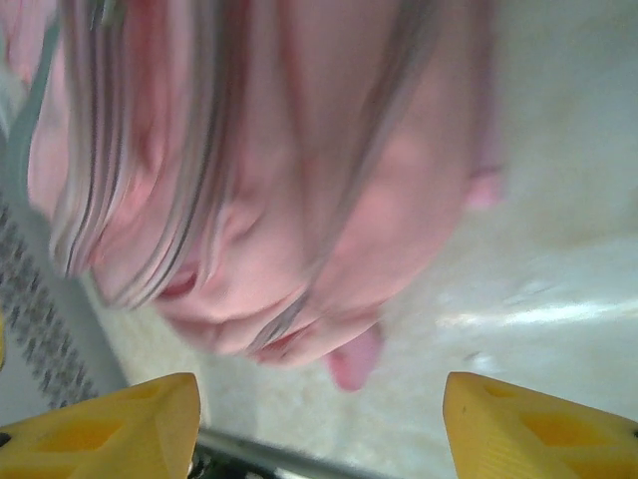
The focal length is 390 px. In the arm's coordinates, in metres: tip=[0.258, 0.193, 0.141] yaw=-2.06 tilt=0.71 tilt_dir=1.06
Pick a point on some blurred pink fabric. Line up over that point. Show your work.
Blurred pink fabric: pixel (279, 200)
Where the gripper would land: (502, 229)
Error right in the image ≈ -0.055 m
Error up in the image ≈ 0.025 m
Image right, in the arm's axes = (cos(yaw), sin(yaw)) = (cos(-2.06), sin(-2.06)) = (-0.470, -0.883)
Image up, in the arm's axes = (-sin(yaw), cos(yaw)) = (0.883, -0.470)
Move = error right · image right + error up · image up = -0.055 · (-0.470, -0.883) + 0.025 · (0.883, -0.470) = (0.048, 0.037) m
New position = tip + move = (0.258, 0.193) + (0.048, 0.037) = (0.306, 0.230) m
Length of the move = √(0.048² + 0.037²) = 0.061 m
Already lined up (within 0.02 m)? 0.061 ≥ 0.02, so no
